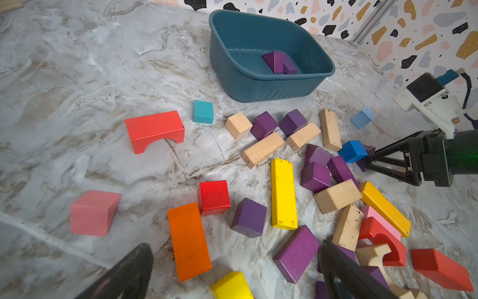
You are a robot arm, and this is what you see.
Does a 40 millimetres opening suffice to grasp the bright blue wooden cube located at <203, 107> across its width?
yes
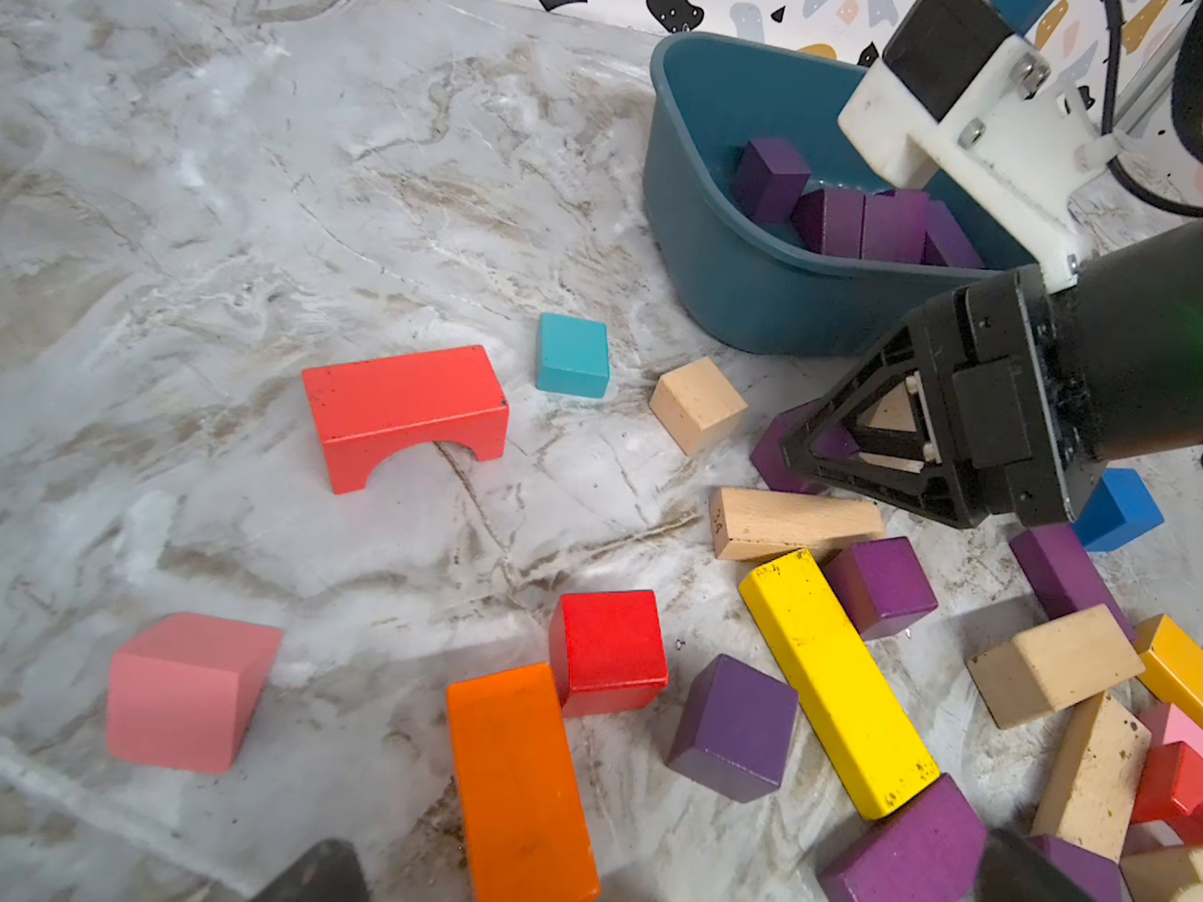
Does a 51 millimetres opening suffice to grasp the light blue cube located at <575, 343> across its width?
yes
